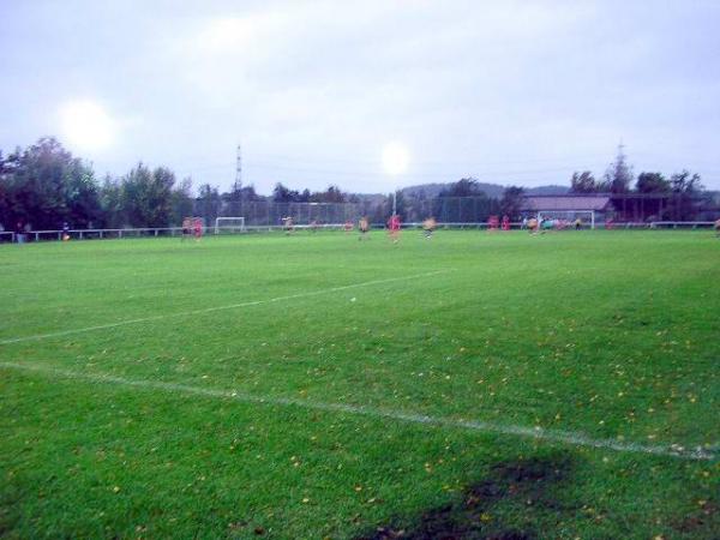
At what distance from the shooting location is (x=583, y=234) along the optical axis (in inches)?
2349

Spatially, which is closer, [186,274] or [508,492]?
[508,492]

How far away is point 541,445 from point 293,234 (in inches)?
2430

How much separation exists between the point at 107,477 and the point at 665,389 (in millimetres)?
5748

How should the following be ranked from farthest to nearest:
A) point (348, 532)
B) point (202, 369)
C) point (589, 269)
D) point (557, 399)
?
point (589, 269) → point (202, 369) → point (557, 399) → point (348, 532)

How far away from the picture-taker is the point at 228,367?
958 centimetres

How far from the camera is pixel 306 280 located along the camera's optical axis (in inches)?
826

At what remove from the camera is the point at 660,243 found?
4225 centimetres

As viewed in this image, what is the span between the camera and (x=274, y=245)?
148ft

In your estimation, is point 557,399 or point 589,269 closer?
point 557,399

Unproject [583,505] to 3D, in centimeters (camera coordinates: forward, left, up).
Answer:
(550, -158, -167)

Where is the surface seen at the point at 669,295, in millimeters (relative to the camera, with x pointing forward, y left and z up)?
(15719, -6244, -521)

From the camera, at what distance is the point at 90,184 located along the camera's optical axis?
69.2 metres

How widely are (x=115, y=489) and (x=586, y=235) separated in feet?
178

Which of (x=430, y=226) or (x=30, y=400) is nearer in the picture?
(x=30, y=400)

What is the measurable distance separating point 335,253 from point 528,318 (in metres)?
22.3

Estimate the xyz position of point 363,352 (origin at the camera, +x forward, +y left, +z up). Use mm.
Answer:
(10383, -40, -1097)

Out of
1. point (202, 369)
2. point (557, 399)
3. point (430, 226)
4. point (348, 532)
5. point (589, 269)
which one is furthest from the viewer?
point (430, 226)

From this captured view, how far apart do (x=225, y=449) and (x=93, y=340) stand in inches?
221

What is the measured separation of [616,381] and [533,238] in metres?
44.9

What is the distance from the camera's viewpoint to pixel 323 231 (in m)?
78.1

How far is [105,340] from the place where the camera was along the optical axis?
11523 millimetres

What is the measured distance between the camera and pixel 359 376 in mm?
9125
